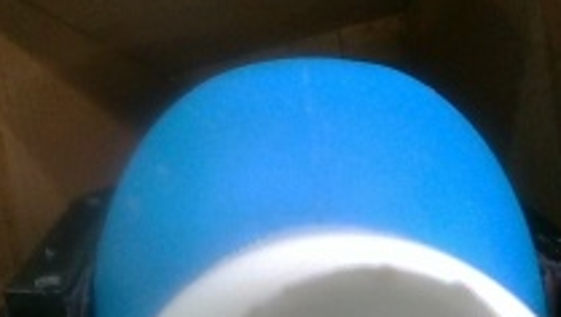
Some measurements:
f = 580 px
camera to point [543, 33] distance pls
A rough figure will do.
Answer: Roughly 10 cm from the viewpoint.
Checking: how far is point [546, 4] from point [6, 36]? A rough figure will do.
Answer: It comes to 9 cm.
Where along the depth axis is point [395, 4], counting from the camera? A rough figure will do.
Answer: 21 cm, roughly.
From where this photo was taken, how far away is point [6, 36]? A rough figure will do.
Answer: Somewhere near 11 cm.
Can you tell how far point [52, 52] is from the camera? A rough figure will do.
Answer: About 13 cm from the camera.
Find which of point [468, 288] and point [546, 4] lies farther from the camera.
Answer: Farther: point [546, 4]
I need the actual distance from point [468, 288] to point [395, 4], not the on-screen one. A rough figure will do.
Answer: About 17 cm, straight-line.
